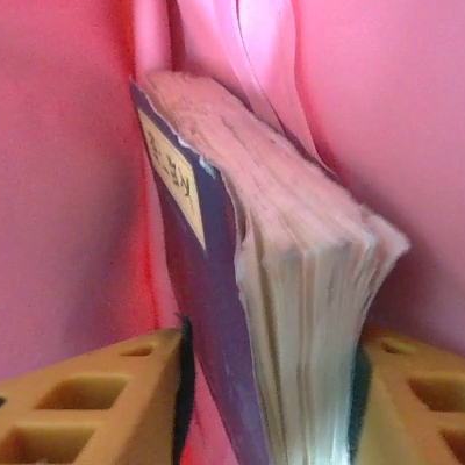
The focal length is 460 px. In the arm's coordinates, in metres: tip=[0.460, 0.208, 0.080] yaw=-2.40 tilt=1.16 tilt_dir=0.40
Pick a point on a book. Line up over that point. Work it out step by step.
Book: pixel (280, 256)
Where the gripper would land: (269, 348)
Error right in the picture ≈ 0.026 m
Error up in the picture ≈ 0.029 m
Picture right, in the arm's axes = (cos(yaw), sin(yaw)) = (cos(-2.40), sin(-2.40)) = (-0.737, -0.675)
Picture up, in the arm's axes = (-sin(yaw), cos(yaw)) = (0.675, -0.737)
Move = error right × picture right + error up × picture up = 0.026 × (-0.737, -0.675) + 0.029 × (0.675, -0.737) = (0.000, -0.039) m
New position = tip + move = (0.460, 0.208) + (0.000, -0.039) = (0.460, 0.169) m
Distance to move = √(0.000² + (-0.039)²) = 0.039 m
Lined up to begin with (within 0.02 m)? 0.039 ≥ 0.02, so no
